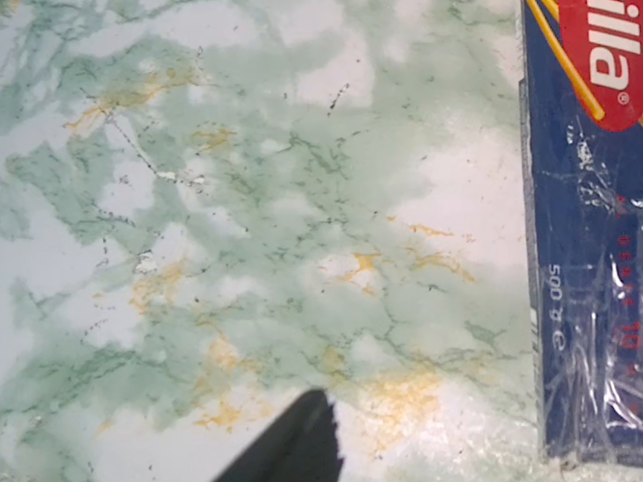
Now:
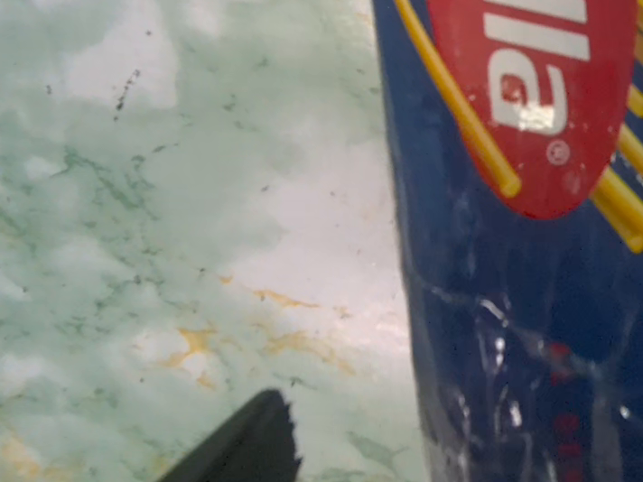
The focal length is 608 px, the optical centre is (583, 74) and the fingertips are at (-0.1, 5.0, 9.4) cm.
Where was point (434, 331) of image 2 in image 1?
[550, 198]
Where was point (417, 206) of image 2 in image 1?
[546, 130]
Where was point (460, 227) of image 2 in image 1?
[570, 139]
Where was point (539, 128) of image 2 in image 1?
[614, 86]
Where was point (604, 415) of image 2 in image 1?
out of view
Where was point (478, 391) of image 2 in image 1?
[575, 222]
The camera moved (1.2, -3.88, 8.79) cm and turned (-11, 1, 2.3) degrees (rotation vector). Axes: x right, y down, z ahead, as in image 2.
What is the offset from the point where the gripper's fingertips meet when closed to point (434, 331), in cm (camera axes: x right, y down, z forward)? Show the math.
Same point in image 1: (550, 198)
Lens distortion: small
Corrected for the turn = (550, 198) rotated by (11, -1, -2.3) degrees = (543, 81)
Parallax in y = 81 − 331 = -250 px
Pixels from centre = 81 − 74 = 7 px
Depth = (focal length × move down − pixels from centre × move ahead) ÷ parallax = (608 × (-3.88) − 7 × 8.79) ÷ (-250) = (-2359.04 − 61.53) ÷ (-250) = -2420.57 ÷ (-250) = 9.7 cm
Right of the camera ≈ -2.4 cm
Down from the camera ≈ 3.9 cm
Offset = (right, down, depth) − fingertips = (-2.4, 3.9, 9.7) − (-0.1, 5.0, 9.4) = (-2.3, -1.1, 0.3) cm
Between the fingers? maybe
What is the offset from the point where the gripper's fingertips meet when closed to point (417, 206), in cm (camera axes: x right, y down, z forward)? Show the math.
Same point in image 1: (546, 130)
Lens distortion: small
Corrected for the turn = (546, 130) rotated by (11, -1, -2.3) degrees = (535, 15)
Parallax in y = 15 − 206 = -191 px
Pixels from centre = 15 − 74 = -59 px
Depth = (focal length × move down − pixels from centre × move ahead) ÷ parallax = (608 × (-3.88) − (-59) × 8.79) ÷ (-191) = (-2359.04 − (-518.61)) ÷ (-191) = -1840.43 ÷ (-191) = 9.6 cm
Right of the camera = (x − centre x) × depth ÷ focal length = (417 − 583) × 9.6 ÷ 608 = -2.6 cm
Down from the camera = (y − centre y) × depth ÷ focal length = (206 − 74) × 9.6 ÷ 608 = 2.1 cm
Offset = (right, down, depth) − fingertips = (-2.6, 2.1, 9.6) − (-0.1, 5.0, 9.4) = (-2.5, -2.9, 0.2) cm
Between the fingers? no
